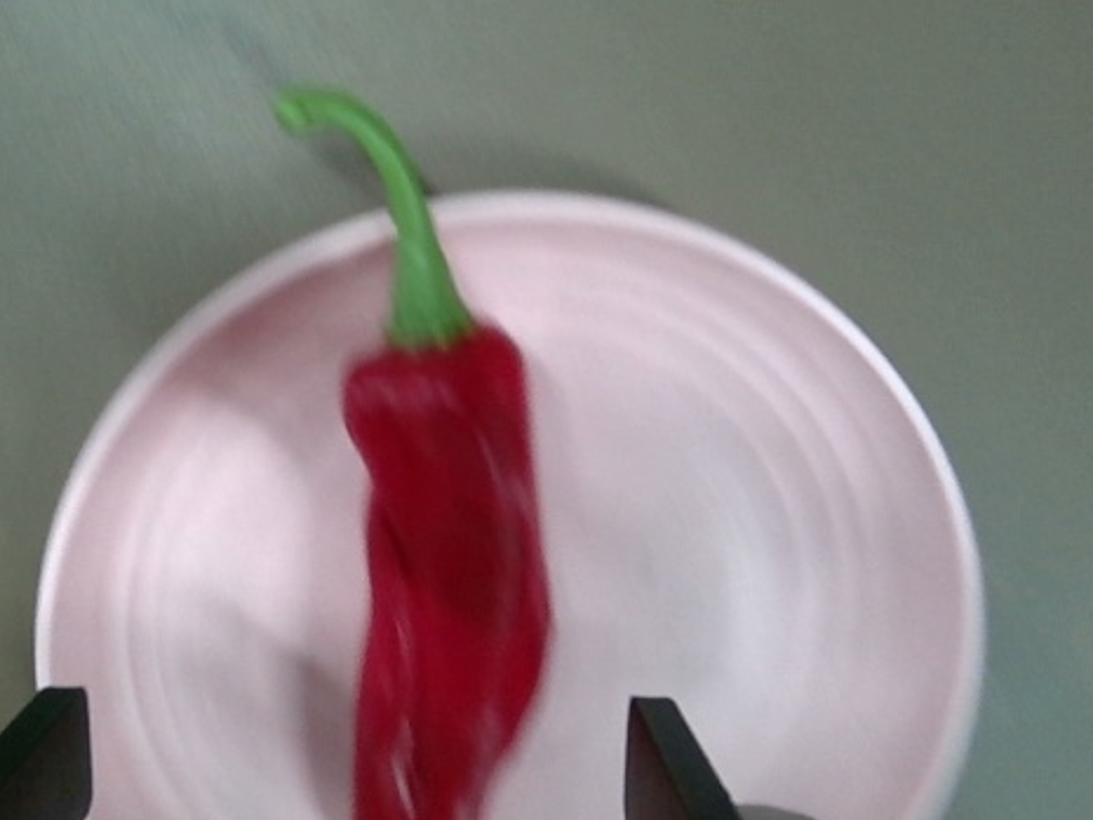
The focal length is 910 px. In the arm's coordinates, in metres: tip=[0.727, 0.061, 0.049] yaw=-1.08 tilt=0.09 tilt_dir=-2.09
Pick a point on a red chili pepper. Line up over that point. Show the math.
Red chili pepper: pixel (433, 405)
Going straight down, the gripper lands at: (360, 684)
Offset right in the image ≈ 0.016 m
Offset up in the image ≈ 0.061 m
Image right, in the arm's axes = (cos(yaw), sin(yaw)) = (cos(-1.08), sin(-1.08)) = (0.471, -0.882)
Image up, in the arm's axes = (-sin(yaw), cos(yaw)) = (0.882, 0.471)
Move = offset right · image right + offset up · image up = 0.016 · (0.471, -0.882) + 0.061 · (0.882, 0.471) = (0.061, 0.015) m
Goal = tip + move = (0.727, 0.061) + (0.061, 0.015) = (0.788, 0.076) m
Length of the move = √(0.061² + 0.015²) = 0.063 m
Lined up before the move (within 0.02 m)? 0.063 ≥ 0.02, so no
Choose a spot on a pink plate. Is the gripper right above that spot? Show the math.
Pink plate: pixel (762, 555)
Going straight down, the gripper lands at: (360, 684)
Offset right in the image ≈ 0.091 m
Offset up in the image ≈ 0.018 m
Image right, in the arm's axes = (cos(yaw), sin(yaw)) = (cos(-1.08), sin(-1.08)) = (0.471, -0.882)
Image up, in the arm's axes = (-sin(yaw), cos(yaw)) = (0.882, 0.471)
Move = offset right · image right + offset up · image up = 0.091 · (0.471, -0.882) + 0.018 · (0.882, 0.471) = (0.059, -0.072) m
Goal = tip + move = (0.727, 0.061) + (0.059, -0.072) = (0.786, -0.011) m
Length of the move = √(0.059² + (-0.072)²) = 0.093 m
Lined up (within 0.02 m)? 0.093 ≥ 0.02, so no
